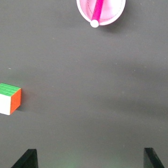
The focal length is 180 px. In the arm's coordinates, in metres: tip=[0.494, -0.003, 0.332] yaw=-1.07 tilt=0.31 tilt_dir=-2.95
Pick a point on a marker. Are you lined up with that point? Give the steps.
Marker: at (98, 6)
Going straight down, the gripper lands at: (110, 66)
Error right in the image ≈ -0.018 m
Error up in the image ≈ 0.141 m
Image right, in the arm's axes = (cos(yaw), sin(yaw)) = (cos(-1.07), sin(-1.07)) = (0.480, -0.877)
Image up, in the arm's axes = (-sin(yaw), cos(yaw)) = (0.877, 0.480)
Move = error right × image right + error up × image up = -0.018 × (0.480, -0.877) + 0.141 × (0.877, 0.480) = (0.115, 0.083) m
Goal = tip + move = (0.494, -0.003) + (0.115, 0.083) = (0.609, 0.080) m
Distance to move = √(0.115² + 0.083²) = 0.142 m
Lined up (within 0.02 m)? 0.142 ≥ 0.02, so no
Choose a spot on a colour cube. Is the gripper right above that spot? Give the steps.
Colour cube: at (4, 99)
Going straight down, the gripper lands at: (110, 66)
Error right in the image ≈ -0.280 m
Error up in the image ≈ -0.072 m
Image right, in the arm's axes = (cos(yaw), sin(yaw)) = (cos(-1.07), sin(-1.07)) = (0.480, -0.877)
Image up, in the arm's axes = (-sin(yaw), cos(yaw)) = (0.877, 0.480)
Move = error right × image right + error up × image up = -0.280 × (0.480, -0.877) + (-0.072) × (0.877, 0.480) = (-0.198, 0.211) m
Goal = tip + move = (0.494, -0.003) + (-0.198, 0.211) = (0.296, 0.208) m
Distance to move = √((-0.198)² + 0.211²) = 0.289 m
Lined up (within 0.02 m)? 0.289 ≥ 0.02, so no
